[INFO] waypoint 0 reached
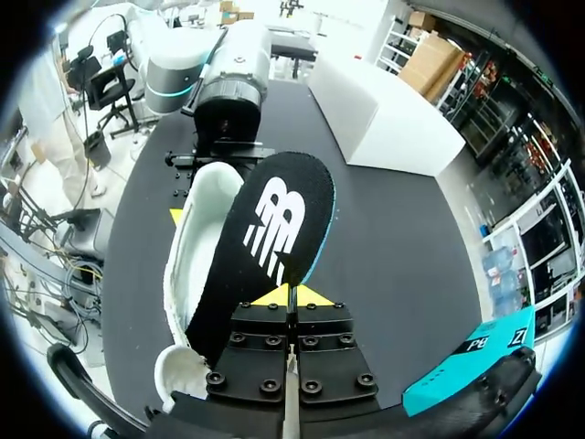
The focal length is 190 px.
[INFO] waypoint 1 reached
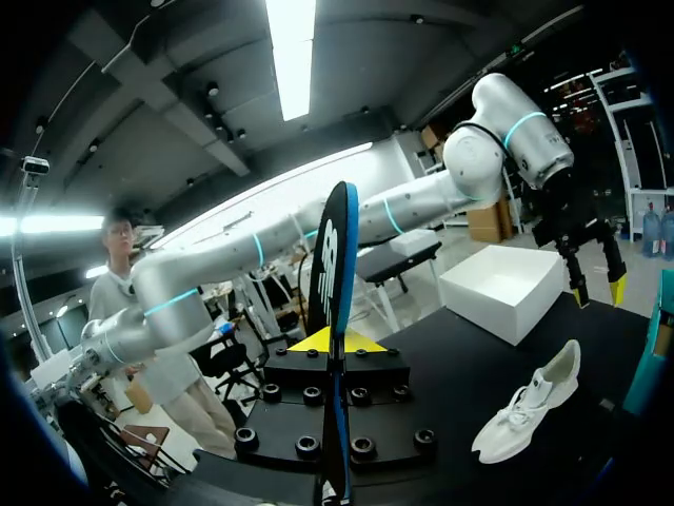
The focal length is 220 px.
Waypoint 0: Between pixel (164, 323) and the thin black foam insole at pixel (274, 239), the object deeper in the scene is pixel (164, 323).
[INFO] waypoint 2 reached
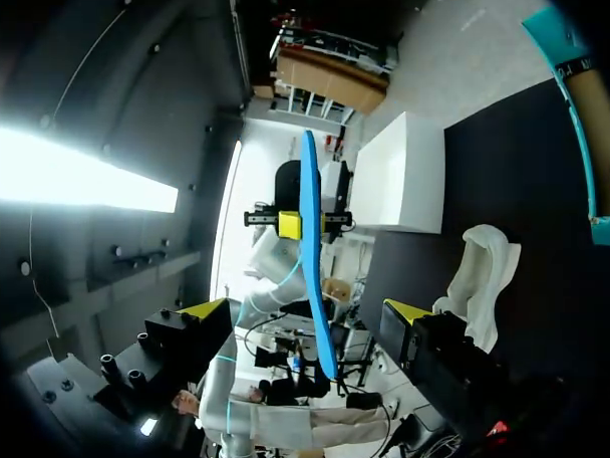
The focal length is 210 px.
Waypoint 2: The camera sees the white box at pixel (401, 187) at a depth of 449 mm.
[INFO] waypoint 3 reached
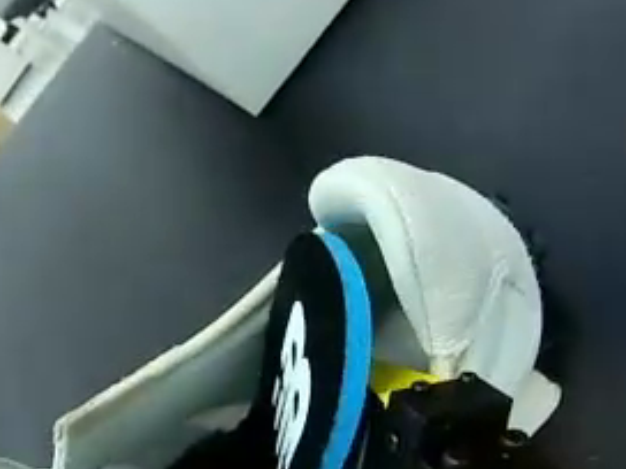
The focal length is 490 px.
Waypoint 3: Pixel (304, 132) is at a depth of 280 mm.
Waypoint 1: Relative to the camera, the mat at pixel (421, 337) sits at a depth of 694 mm.
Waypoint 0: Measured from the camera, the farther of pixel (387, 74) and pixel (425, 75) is pixel (425, 75).
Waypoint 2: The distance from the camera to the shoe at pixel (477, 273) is 281 mm.
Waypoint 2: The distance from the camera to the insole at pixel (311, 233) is 157 mm.
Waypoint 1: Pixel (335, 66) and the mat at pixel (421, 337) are 3590 mm apart.
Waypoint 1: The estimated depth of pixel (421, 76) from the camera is 3072 mm.
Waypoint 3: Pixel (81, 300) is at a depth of 320 mm.
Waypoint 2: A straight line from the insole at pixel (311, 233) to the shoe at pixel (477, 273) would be 334 mm long.
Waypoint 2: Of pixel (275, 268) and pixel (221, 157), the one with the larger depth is pixel (221, 157).
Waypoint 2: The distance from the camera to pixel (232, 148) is 4746 mm.
